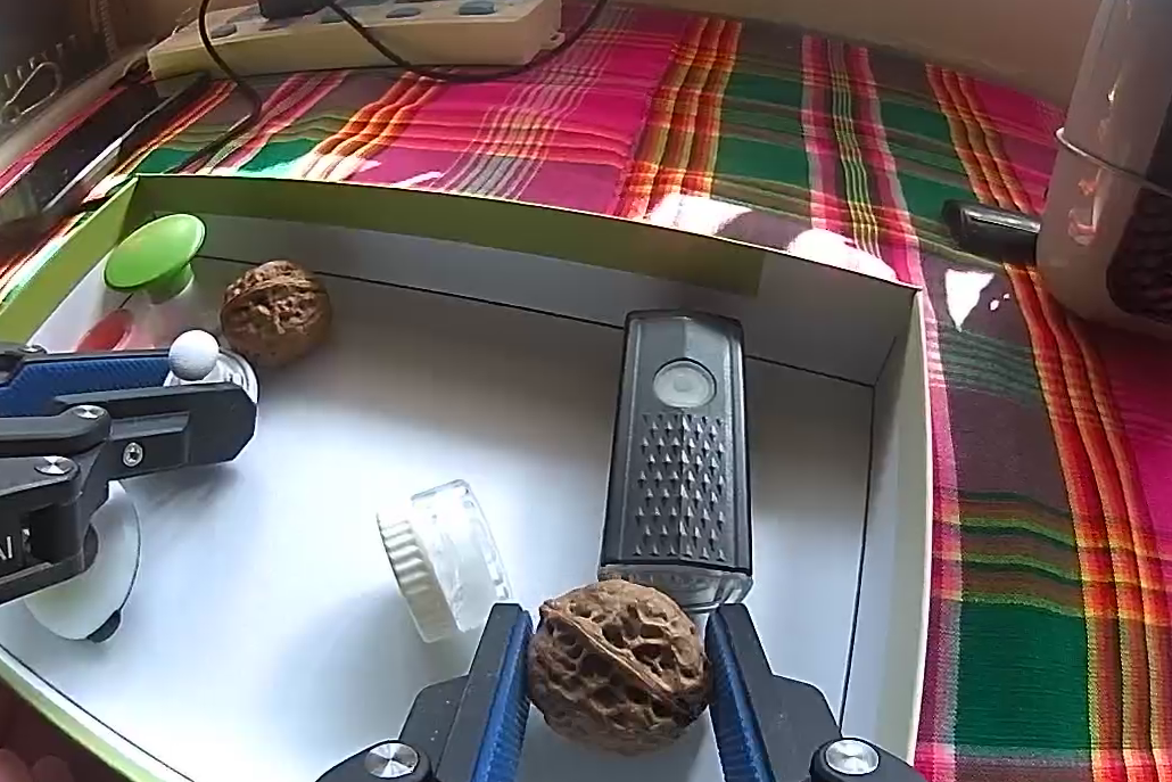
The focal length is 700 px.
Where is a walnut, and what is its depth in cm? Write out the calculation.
Position in the image: (619, 675)
Endpoints: (598, 746), (642, 586)
Apparent span = √((642 - 598)² + (746 - 586)²) = 166 px
Physical span ≈ 2.6 cm
Depth = focal length × physical span / apparent span = 700 × 2.6 / 166 = 11.0 cm
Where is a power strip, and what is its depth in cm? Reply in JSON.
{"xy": [487, 23], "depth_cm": 28.8}
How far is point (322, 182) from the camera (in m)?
0.169
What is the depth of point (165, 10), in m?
0.398
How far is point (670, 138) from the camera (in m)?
0.260
